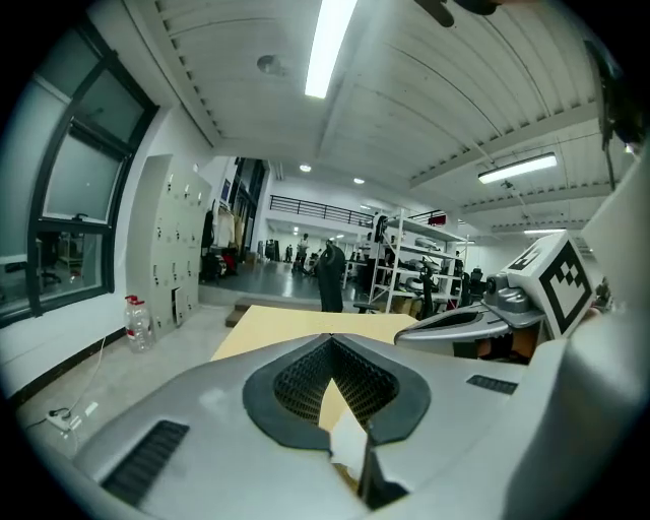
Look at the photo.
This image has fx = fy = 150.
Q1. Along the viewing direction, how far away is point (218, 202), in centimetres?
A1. approximately 230 cm

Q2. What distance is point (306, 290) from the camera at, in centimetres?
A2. approximately 304 cm

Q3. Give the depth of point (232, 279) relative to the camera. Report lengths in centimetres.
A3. approximately 281 cm

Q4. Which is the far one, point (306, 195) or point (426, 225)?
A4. point (306, 195)

